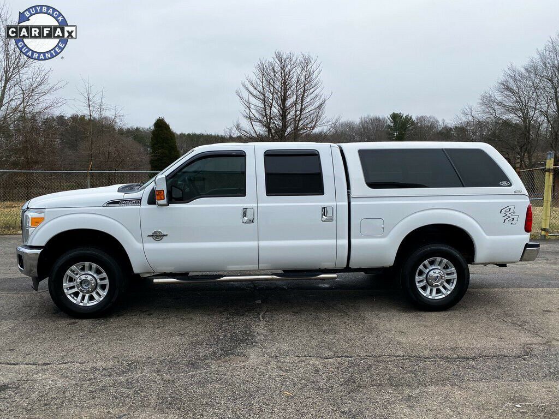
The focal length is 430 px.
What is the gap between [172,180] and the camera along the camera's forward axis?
5.01 meters

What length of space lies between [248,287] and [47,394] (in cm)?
341

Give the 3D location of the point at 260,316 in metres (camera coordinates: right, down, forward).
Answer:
(-0.22, 1.27, 5.11)

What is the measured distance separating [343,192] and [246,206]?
1.16 metres

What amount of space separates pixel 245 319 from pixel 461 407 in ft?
8.35

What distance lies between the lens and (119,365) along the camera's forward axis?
3.81m

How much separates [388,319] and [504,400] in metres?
1.86

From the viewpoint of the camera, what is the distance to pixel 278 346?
4238mm

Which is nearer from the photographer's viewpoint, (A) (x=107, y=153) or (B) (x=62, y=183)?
(B) (x=62, y=183)

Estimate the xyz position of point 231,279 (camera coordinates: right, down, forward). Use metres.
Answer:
(-0.57, 0.81, 5.04)

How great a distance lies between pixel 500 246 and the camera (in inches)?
207

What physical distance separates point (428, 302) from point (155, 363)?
10.6 ft

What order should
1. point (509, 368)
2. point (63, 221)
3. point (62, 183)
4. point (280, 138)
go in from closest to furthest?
point (509, 368), point (63, 221), point (62, 183), point (280, 138)

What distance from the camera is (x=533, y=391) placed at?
3322 mm

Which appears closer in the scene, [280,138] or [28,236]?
[28,236]

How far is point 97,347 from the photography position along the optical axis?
4.23m

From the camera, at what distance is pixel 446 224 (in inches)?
207

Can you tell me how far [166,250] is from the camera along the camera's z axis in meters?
4.97

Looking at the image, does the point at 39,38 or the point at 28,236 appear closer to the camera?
the point at 28,236

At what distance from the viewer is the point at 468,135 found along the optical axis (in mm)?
42969

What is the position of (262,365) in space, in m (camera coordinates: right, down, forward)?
(-0.15, 1.38, 3.81)

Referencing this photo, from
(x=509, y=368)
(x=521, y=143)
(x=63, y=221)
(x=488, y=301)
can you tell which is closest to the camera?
(x=509, y=368)

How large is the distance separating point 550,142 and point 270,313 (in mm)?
39460
